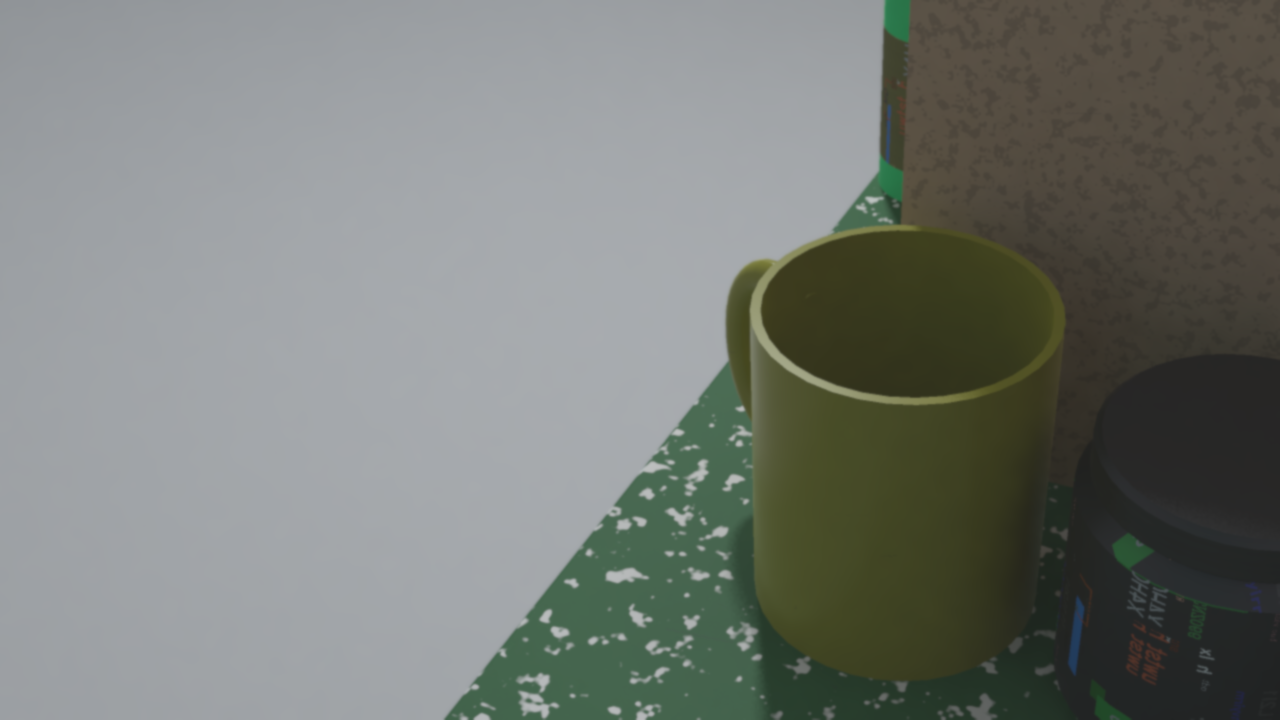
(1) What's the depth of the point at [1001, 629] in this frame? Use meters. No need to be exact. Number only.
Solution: 0.6
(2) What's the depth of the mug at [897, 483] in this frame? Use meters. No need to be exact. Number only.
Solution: 0.5
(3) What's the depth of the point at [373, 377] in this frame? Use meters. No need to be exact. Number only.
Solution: 1.9
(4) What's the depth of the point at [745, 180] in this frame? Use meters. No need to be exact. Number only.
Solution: 2.2
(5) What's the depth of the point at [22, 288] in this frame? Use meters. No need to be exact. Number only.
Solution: 2.1
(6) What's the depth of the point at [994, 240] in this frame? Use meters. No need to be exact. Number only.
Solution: 0.6
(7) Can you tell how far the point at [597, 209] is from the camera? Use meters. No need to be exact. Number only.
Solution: 2.2
